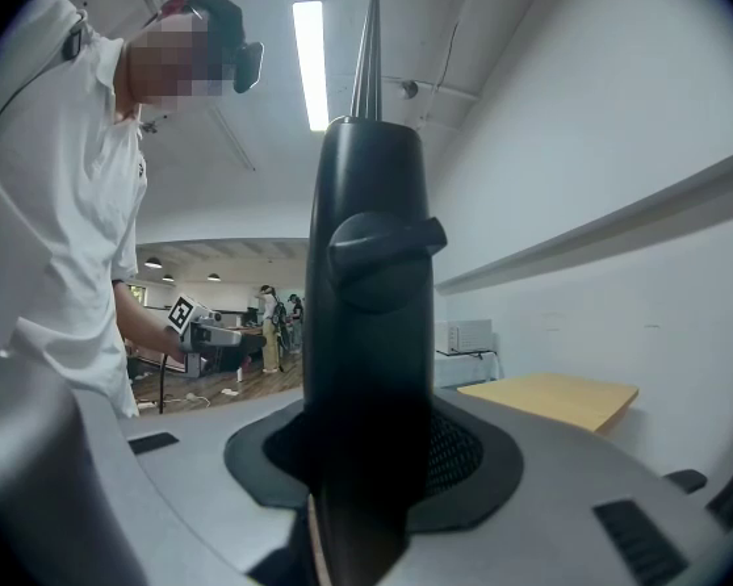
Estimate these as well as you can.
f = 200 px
Q1. depth from camera for the point at x=438, y=137
No need to be exact.
A1. 2.0 meters, roughly.

Q2. Is it the case that the point at x=238, y=281 lies farther from the camera than the point at x=338, y=214? Return a boolean.
A2. True

Q3. which one is more distant the point at x=453, y=171 or the point at x=322, y=379
A3. The farther one is the point at x=453, y=171.

Q4. Give me the range from the camera to the point at x=200, y=213. No need to be exact.
A4. Close to 2.7 meters.

Q5. Between the point at x=238, y=281 and the point at x=373, y=170, what's the distance? No need to be exact.
A5. Somewhere around 6.0 meters.

Q6. what is distance between the point at x=200, y=213 and the point at x=338, y=214
No need to be exact.
A6. Close to 4.0 meters.

Q7. Would the point at x=373, y=170 be more than 0.11 meters from the camera in this shot? Return a boolean.
A7. False

